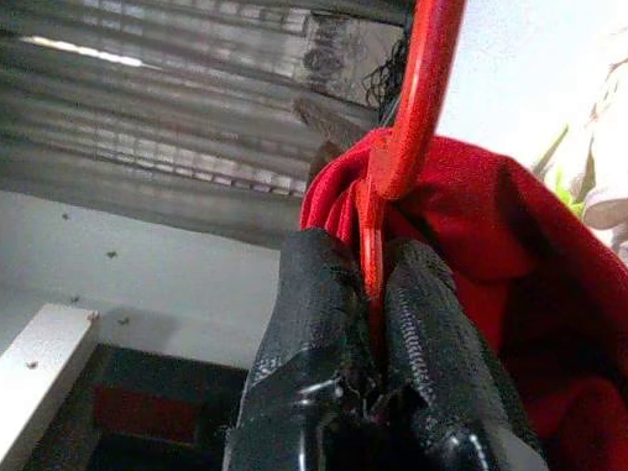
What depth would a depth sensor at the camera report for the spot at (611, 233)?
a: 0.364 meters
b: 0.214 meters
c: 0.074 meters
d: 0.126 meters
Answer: b
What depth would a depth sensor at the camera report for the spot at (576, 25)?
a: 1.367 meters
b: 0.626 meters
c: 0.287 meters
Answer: c
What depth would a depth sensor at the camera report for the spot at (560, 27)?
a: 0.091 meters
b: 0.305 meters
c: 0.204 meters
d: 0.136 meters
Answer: b
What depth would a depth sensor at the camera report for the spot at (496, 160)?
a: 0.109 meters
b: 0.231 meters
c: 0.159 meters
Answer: a
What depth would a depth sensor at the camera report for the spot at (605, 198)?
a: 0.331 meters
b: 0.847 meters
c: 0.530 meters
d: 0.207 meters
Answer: d
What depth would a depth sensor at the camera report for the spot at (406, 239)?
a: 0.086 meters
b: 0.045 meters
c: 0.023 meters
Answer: a
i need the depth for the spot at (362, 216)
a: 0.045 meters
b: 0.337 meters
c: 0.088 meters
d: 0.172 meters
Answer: c
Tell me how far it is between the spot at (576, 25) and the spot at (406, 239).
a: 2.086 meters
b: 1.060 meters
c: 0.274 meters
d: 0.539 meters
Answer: c
